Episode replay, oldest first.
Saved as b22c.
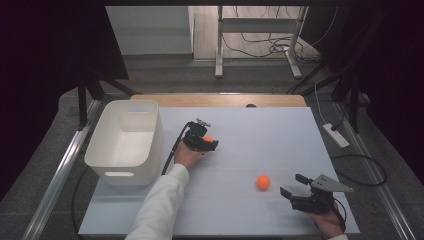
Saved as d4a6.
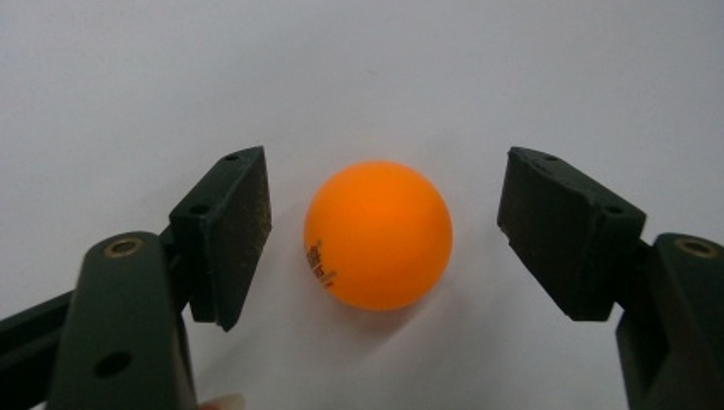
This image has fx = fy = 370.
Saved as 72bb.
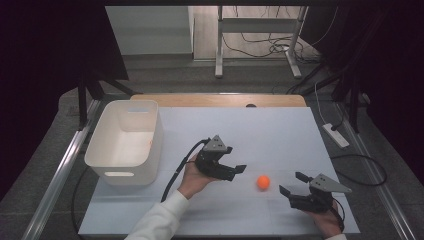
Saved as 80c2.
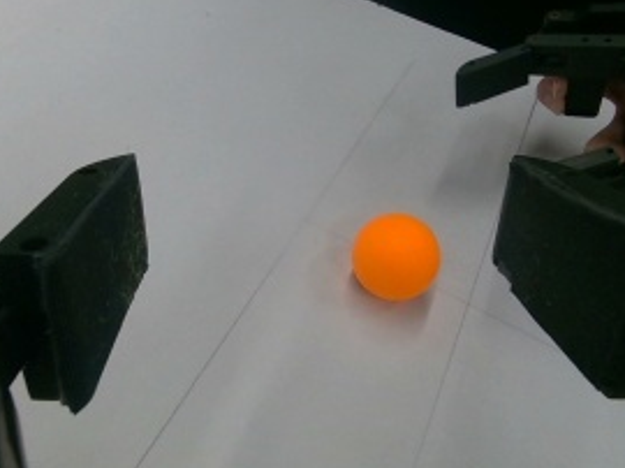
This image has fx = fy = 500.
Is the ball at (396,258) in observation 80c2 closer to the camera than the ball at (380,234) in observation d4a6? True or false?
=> False
